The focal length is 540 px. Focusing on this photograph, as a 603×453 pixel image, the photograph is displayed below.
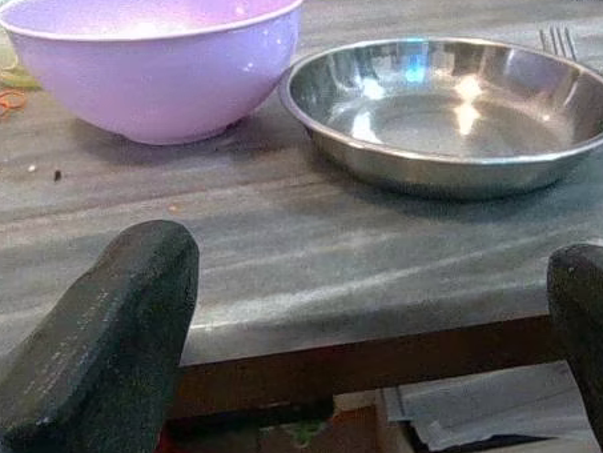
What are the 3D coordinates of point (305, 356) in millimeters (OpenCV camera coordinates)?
(1, 42, 177)

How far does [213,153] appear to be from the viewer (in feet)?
0.860

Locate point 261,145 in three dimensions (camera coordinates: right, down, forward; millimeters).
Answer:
(-19, -39, 266)

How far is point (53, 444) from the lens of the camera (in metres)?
0.056

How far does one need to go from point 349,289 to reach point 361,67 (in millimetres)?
152

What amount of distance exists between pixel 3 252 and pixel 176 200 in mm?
66

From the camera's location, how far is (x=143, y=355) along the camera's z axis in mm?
74

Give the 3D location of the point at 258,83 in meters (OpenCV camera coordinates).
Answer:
(-0.019, -0.064, 0.244)

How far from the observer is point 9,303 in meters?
0.182

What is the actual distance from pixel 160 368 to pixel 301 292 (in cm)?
10.0

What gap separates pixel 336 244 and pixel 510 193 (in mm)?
73

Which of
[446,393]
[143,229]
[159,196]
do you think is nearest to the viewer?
[143,229]

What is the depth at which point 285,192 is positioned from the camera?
0.231m

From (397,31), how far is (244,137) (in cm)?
21.5

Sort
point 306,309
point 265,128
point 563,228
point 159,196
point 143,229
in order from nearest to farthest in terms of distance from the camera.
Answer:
1. point 143,229
2. point 306,309
3. point 563,228
4. point 159,196
5. point 265,128

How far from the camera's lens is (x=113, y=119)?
0.244 meters

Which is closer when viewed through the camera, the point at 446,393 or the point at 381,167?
the point at 381,167

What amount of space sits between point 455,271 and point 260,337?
0.230ft

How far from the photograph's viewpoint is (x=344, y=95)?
0.277 meters

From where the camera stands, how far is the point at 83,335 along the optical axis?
65 millimetres

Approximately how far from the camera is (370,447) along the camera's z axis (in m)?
0.917

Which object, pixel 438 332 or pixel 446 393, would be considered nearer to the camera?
pixel 438 332

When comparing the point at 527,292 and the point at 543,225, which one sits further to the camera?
the point at 543,225
